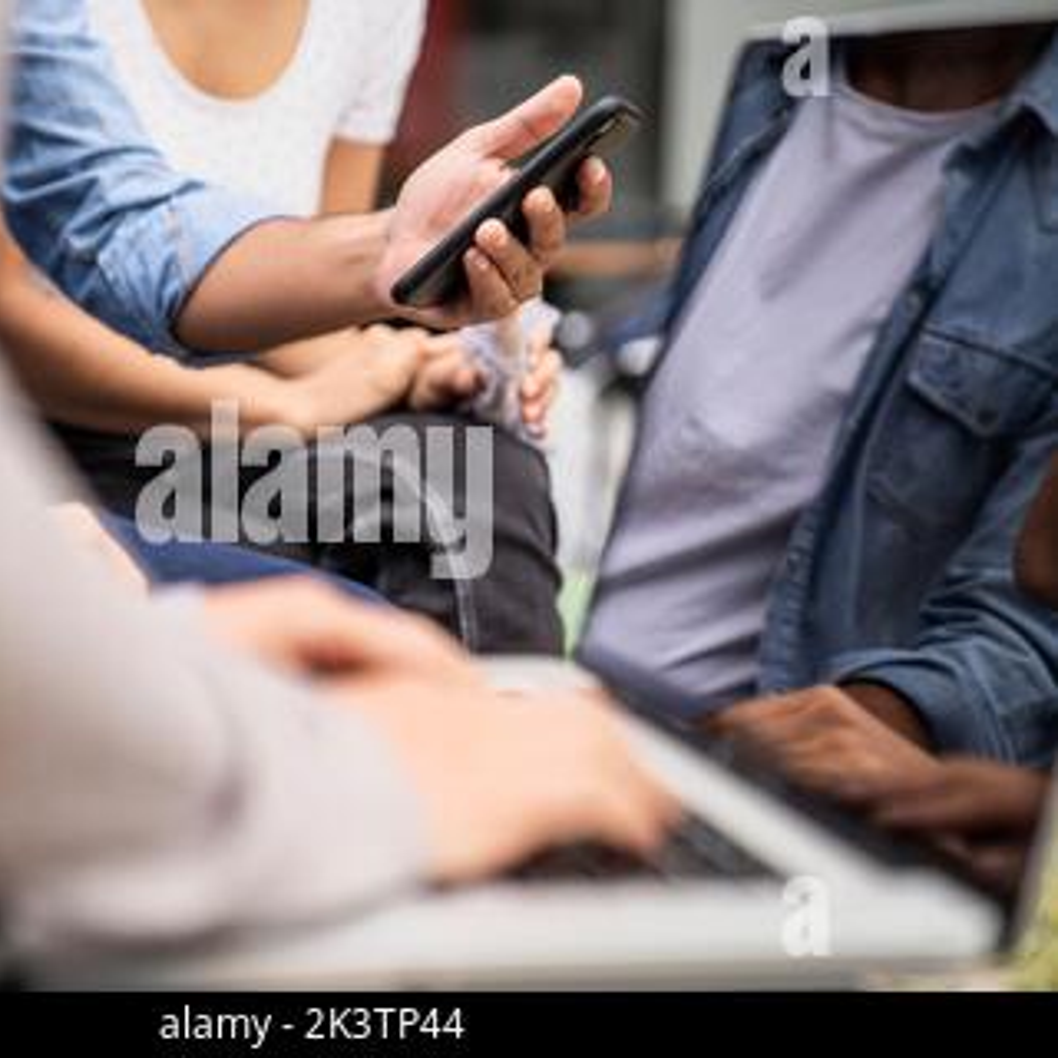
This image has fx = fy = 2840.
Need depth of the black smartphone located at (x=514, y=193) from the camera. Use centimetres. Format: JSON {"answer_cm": 120}
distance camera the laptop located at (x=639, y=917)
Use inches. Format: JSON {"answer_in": 35}
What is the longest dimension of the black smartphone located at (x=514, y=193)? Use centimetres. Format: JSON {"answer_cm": 13}
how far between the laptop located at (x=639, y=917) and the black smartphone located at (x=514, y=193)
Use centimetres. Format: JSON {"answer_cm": 40}
